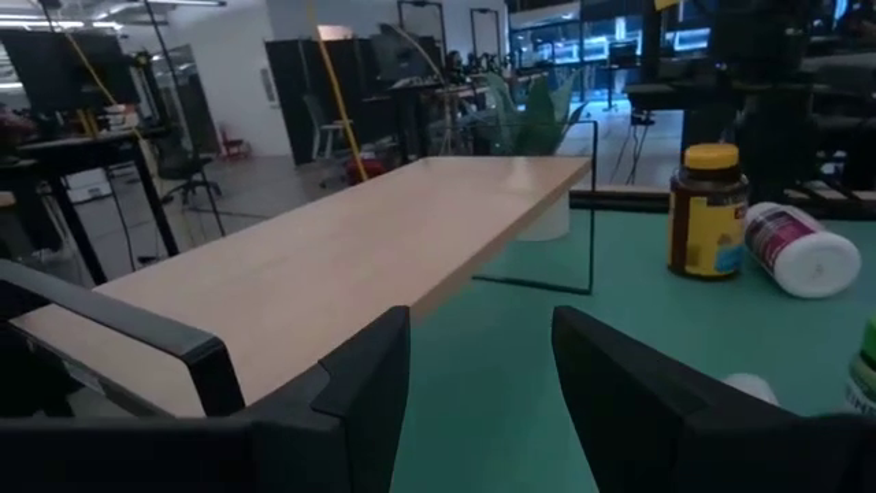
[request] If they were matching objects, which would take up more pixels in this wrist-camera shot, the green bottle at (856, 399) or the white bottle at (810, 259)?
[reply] the green bottle
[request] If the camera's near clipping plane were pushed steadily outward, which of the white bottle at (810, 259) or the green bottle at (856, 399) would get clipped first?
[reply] the green bottle
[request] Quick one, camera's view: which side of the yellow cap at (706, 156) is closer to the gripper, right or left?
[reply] left
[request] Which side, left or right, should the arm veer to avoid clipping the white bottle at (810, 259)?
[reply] left
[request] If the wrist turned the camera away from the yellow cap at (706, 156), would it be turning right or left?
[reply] left
